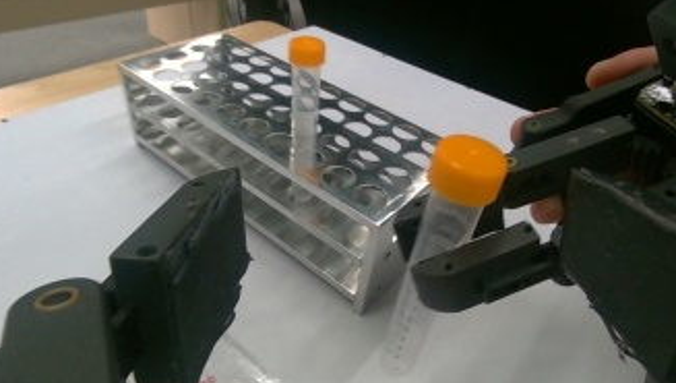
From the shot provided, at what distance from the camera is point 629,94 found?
0.511 feet

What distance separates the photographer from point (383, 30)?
1.316 meters

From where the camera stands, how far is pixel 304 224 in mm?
266

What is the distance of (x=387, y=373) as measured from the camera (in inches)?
9.47

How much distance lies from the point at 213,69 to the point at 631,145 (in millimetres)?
284

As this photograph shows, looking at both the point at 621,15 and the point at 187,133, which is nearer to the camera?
the point at 187,133

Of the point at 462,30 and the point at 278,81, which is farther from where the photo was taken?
the point at 462,30

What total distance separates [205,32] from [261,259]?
5.556 feet

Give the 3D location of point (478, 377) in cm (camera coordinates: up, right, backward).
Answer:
(-10.2, 7.7, -24.1)

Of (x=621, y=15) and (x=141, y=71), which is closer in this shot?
(x=141, y=71)

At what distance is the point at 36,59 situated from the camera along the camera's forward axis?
1935 mm

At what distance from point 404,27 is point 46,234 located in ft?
3.745

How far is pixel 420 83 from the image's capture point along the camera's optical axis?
0.529 m

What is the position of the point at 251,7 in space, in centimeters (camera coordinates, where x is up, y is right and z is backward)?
(61.5, -28.8, -150.8)

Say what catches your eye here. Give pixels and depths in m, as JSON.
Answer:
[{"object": "metal rack", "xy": [261, 150], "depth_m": 0.267}]

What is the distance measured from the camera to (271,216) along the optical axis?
299 millimetres

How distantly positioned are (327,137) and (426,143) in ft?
0.212

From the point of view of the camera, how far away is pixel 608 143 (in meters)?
0.149
